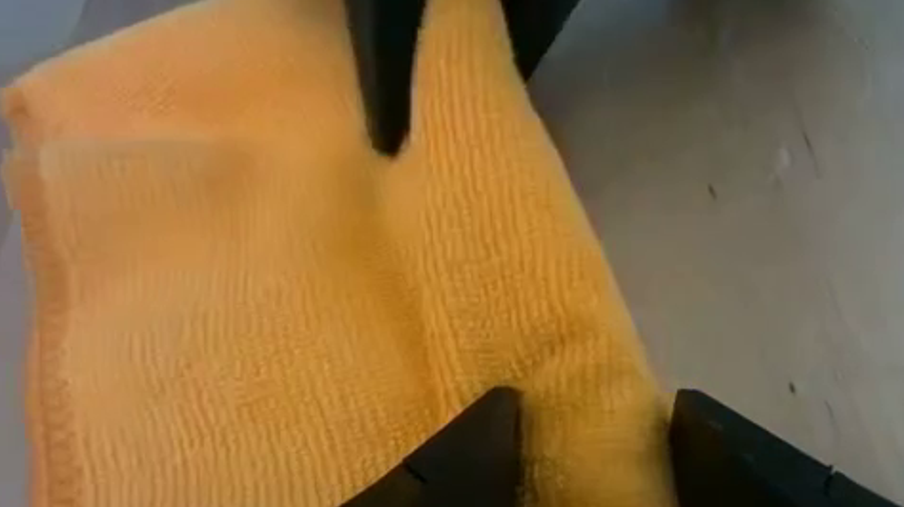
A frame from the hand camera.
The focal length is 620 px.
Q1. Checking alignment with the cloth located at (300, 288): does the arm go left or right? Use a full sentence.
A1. Relative to the end effector, the cloth located at (300, 288) falls on the left.

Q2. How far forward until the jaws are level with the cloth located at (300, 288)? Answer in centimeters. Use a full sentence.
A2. Along the tool axis, the cloth located at (300, 288) sits beyond the tool tip by 2.0 cm.

